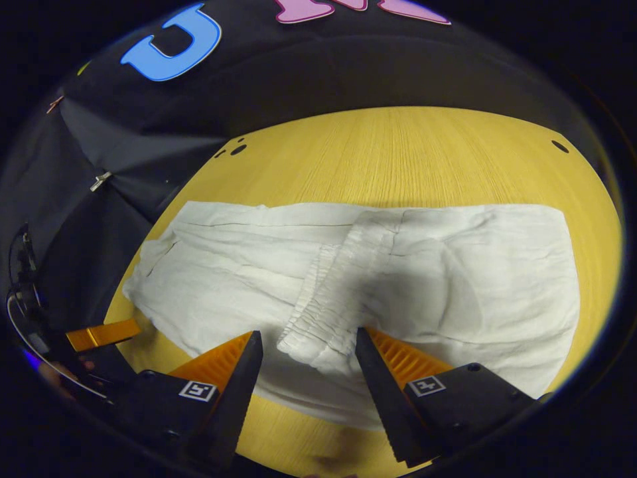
Prompt: whether the spot at pixel [365, 190] is farther from the viewer than the spot at pixel [206, 328]
Response: Yes.

Prompt: Estimate the camera's range to the spot at pixel [296, 212]. Answer in millimetres.
Response: 270 millimetres.

Prompt: How far back from the lens is the spot at pixel [275, 230] (millimetres)?
Response: 267 millimetres.

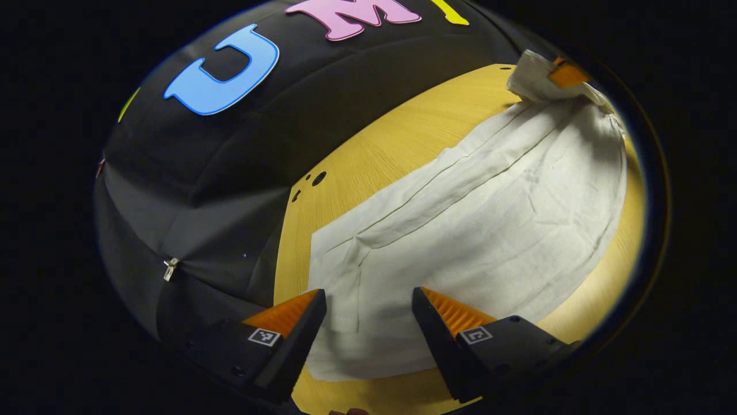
Prompt: whether the spot at pixel [380, 285] is farther from the viewer than the spot at pixel [344, 210]
Response: No.

Prompt: Estimate the camera's range to the spot at pixel [249, 188]. Answer in millimetres.
Response: 467 millimetres.

Prompt: How far back from the lens is the spot at pixel [416, 249] (millimetres)?
Response: 173 millimetres.

